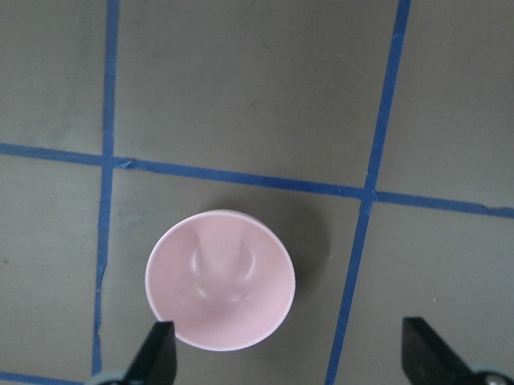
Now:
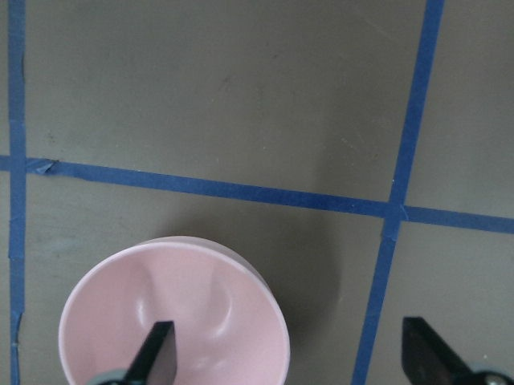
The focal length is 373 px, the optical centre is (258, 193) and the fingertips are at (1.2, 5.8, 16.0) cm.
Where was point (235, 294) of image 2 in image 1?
[257, 251]
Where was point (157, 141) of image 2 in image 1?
[204, 146]
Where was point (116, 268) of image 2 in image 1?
[180, 232]
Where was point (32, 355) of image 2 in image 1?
[110, 299]
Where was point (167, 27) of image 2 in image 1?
[213, 68]
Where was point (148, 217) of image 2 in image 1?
[197, 198]
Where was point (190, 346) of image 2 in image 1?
[226, 288]
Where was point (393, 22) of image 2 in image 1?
[367, 64]
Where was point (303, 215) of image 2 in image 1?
[304, 197]
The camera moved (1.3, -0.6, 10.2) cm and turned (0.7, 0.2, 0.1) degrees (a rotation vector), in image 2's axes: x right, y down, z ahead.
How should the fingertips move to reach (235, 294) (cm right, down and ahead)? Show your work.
In image 1: (257, 251)
Lens distortion: small
With the camera's turn undone = (257, 251) rotated by (-0.7, -0.2, -0.1) degrees = (256, 256)
Parallax in y = 256 - 294 = -38 px
Pixels from centre = 256 - 193 = 63 px
Depth = (focal length * move down - pixels from centre * move ahead) / parallax = (373 * (-0.6) - 63 * 10.2) / (-38) = (-223.8 - 642.6) / (-38) = -866.4 / (-38) = 22.8 cm
Right of the camera = (x - centre x) * depth / focal length = (235 - 258) * 22.8 / 373 = -1.4 cm
Down from the camera = (y - centre y) * depth / focal length = (294 - 193) * 22.8 / 373 = 6.2 cm
Offset = (right, down, depth) - fingertips = (-1.4, 6.2, 22.8) - (1.2, 5.8, 16.0) = (-2.6, 0.4, 6.8) cm
If I closed now, would that point be between the fingertips? no
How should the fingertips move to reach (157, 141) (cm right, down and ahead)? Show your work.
In image 1: (204, 146)
Lens distortion: small
With the camera's turn undone = (204, 146) rotated by (-0.7, -0.2, -0.1) degrees = (203, 151)
Parallax in x = 203 - 157 = 46 px
Pixels from centre = 203 - 258 = -55 px
Depth = (focal length * move right - pixels from centre * move ahead) / parallax = (373 * 1.3 - (-55) * 10.2) / 46 = (484.9 - (-561)) / 46 = 1045.9 / 46 = 22.7 cm
Right of the camera = (x - centre x) * depth / focal length = (157 - 258) * 22.7 / 373 = -6.1 cm
Down from the camera = (y - centre y) * depth / focal length = (141 - 193) * 22.7 / 373 = -3.2 cm
Offset = (right, down, depth) - fingertips = (-6.1, -3.2, 22.7) - (1.2, 5.8, 16.0) = (-7.3, -9.0, 6.7) cm
If I closed now, would that point be between the fingertips? no
